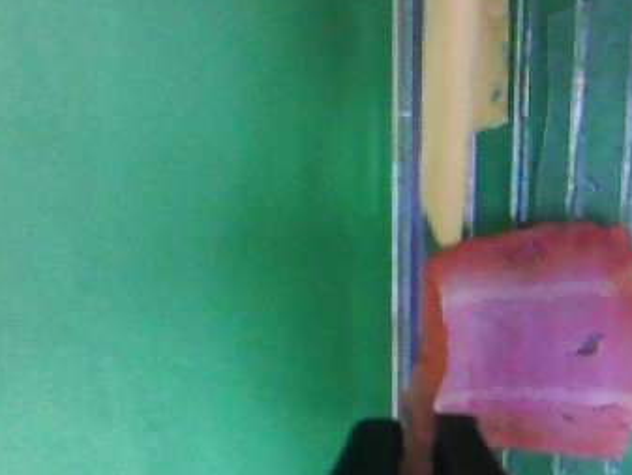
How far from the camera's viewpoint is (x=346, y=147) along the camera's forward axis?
0.178m

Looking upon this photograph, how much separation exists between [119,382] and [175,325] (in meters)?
0.016

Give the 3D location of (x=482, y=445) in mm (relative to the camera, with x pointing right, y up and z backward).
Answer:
(19, -24, -106)

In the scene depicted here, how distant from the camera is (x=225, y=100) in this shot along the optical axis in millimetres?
176

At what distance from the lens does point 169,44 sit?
6.81 inches

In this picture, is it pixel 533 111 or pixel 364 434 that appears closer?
pixel 364 434

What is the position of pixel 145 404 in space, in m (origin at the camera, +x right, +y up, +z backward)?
(-0.034, -0.033, -0.190)

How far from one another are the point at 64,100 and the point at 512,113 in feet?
0.274

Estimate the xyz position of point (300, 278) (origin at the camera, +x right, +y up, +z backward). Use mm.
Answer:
(-3, -8, -184)

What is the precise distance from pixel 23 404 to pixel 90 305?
0.024 meters

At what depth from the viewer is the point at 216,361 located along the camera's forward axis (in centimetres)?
18.8

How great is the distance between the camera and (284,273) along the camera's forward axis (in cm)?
18.4

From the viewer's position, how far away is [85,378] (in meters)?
0.188

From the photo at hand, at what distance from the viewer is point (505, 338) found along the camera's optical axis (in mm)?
183

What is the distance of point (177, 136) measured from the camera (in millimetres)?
177

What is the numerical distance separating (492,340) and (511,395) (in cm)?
1.3

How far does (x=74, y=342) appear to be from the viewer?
186mm

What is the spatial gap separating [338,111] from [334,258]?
0.029 metres

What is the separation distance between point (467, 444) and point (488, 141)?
84 mm
